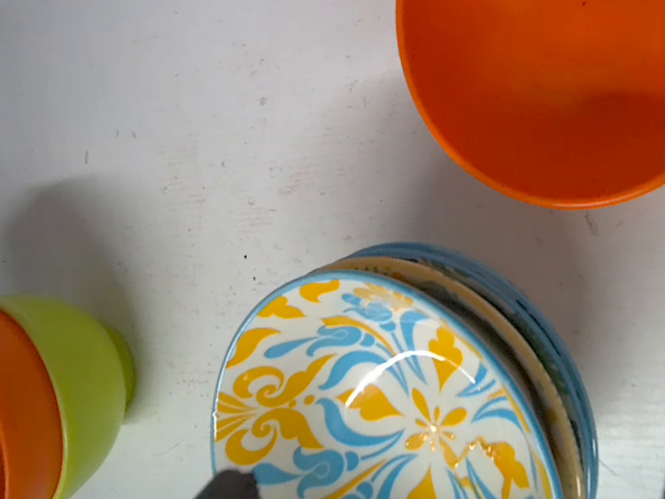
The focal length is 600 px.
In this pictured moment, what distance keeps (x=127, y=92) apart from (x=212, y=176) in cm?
7.3

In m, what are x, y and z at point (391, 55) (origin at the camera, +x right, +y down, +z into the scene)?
(0.027, -0.079, 0.254)

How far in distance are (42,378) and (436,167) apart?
0.693ft

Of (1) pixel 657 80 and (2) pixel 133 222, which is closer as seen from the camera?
(1) pixel 657 80

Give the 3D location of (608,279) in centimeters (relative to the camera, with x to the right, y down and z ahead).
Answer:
(10.7, 1.2, 21.8)

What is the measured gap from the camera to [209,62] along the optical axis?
12.43 inches

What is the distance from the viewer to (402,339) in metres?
0.221

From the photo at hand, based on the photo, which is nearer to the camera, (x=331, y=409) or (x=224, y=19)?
(x=331, y=409)

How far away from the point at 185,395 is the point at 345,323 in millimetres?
180

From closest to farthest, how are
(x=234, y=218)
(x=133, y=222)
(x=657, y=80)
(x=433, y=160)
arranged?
(x=657, y=80)
(x=433, y=160)
(x=234, y=218)
(x=133, y=222)

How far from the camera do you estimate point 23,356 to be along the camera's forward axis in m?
0.325

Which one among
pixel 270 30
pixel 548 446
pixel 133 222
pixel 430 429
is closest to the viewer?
pixel 548 446

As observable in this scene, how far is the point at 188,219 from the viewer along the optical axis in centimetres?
34.4

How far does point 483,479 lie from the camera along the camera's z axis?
210 millimetres

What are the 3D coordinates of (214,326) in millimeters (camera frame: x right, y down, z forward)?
(-58, 36, 347)

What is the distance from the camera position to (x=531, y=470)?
191 mm

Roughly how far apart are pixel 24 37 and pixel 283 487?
31.0cm

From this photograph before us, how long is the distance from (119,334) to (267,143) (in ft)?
0.515

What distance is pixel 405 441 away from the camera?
0.752 feet

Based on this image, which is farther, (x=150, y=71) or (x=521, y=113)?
(x=150, y=71)

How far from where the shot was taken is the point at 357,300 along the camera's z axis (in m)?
0.196

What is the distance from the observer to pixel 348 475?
238 millimetres

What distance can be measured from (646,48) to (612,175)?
0.054 metres
